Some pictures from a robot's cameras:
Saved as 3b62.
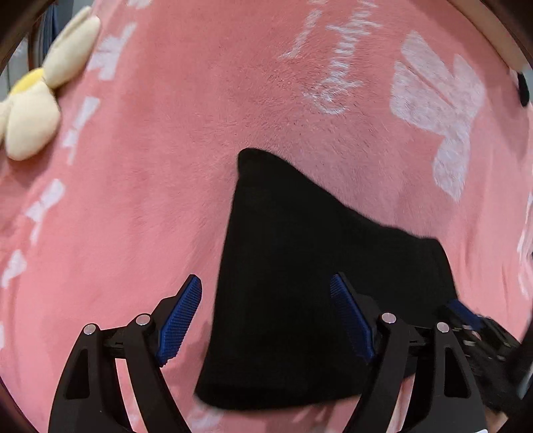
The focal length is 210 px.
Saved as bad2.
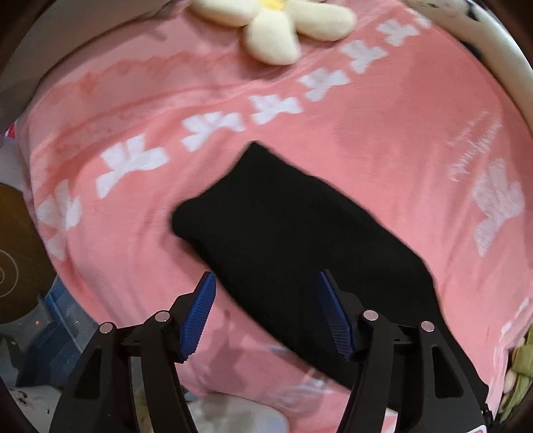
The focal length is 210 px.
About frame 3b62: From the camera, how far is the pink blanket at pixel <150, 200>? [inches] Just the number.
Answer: 7.9
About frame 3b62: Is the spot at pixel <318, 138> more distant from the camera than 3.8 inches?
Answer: Yes
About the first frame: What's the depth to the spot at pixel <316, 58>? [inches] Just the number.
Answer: 7.6
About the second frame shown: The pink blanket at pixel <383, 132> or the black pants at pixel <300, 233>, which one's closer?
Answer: black pants
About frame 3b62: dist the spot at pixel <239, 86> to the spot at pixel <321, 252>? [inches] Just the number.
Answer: 8.1
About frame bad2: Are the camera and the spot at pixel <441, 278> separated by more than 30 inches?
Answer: No
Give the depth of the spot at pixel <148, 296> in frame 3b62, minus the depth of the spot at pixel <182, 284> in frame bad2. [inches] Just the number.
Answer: -1.2
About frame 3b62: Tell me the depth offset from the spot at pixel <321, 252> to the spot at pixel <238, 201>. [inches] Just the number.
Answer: 1.0
